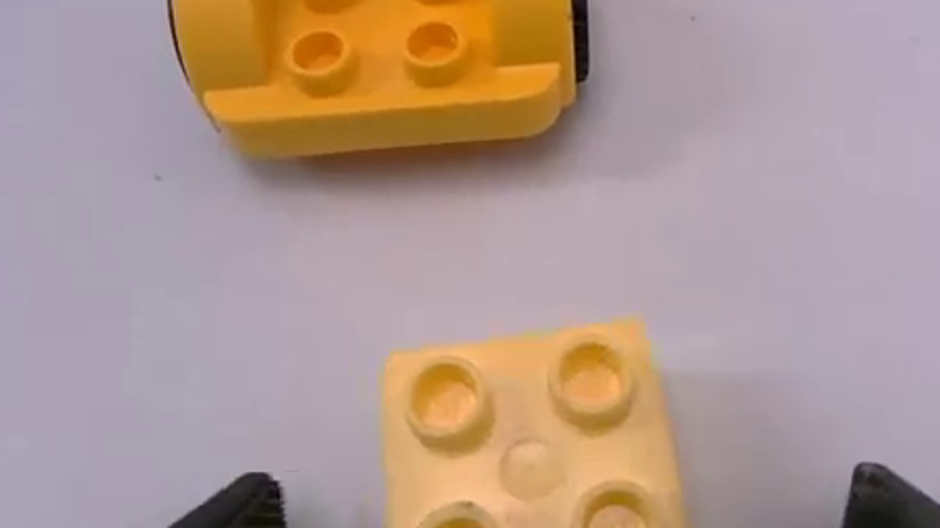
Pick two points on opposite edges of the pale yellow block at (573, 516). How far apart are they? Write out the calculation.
Physical size ≈ 3.1 cm
Endpoints: (388, 526), (684, 511)
Size in the image = √((684 - 388)² + (526 - 511)²) = 296 px
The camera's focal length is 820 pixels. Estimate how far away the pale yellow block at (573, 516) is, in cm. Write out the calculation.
Distance from the camera = focal length × physical size / size in the image = 820 × 3.1 / 296 = 8.6 cm
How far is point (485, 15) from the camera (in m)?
0.121
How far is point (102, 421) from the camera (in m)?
0.114
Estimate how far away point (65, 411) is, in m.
0.115
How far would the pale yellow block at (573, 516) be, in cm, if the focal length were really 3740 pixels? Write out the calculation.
Distance from the camera = focal length × physical size / size in the image = 3740 × 3.1 / 296 = 39.2 cm
